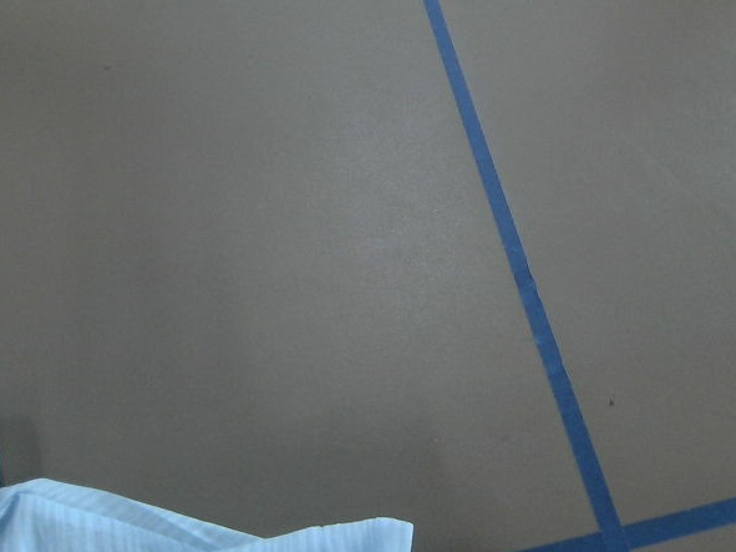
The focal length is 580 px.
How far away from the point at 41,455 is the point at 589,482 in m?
0.249

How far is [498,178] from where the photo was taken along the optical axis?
33.1cm

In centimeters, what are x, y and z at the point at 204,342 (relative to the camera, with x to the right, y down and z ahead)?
(-8.1, 3.3, 28.7)

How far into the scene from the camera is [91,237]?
313mm

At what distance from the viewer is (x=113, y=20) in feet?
1.255

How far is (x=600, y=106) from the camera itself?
0.354 m

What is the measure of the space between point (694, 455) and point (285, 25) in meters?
0.344

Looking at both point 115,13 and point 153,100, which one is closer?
point 153,100

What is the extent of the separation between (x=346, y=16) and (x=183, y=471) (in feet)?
0.977

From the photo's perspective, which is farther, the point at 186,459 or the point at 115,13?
the point at 115,13

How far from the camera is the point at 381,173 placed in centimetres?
33.1

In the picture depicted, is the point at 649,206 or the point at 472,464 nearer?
the point at 472,464

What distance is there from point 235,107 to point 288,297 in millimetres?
131

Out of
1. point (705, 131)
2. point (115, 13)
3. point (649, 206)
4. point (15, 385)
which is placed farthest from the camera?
point (115, 13)

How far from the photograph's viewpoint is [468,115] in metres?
0.350

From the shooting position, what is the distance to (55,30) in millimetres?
378

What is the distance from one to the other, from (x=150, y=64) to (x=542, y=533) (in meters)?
0.347

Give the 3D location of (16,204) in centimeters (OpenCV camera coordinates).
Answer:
(-19.4, -3.9, 32.1)

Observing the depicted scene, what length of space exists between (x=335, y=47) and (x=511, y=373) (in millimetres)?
234

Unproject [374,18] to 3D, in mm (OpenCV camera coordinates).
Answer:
(4, -173, 385)

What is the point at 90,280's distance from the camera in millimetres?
301

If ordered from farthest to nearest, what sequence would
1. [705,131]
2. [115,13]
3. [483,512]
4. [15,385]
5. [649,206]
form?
[115,13], [705,131], [649,206], [15,385], [483,512]

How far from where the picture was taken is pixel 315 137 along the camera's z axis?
1.122ft
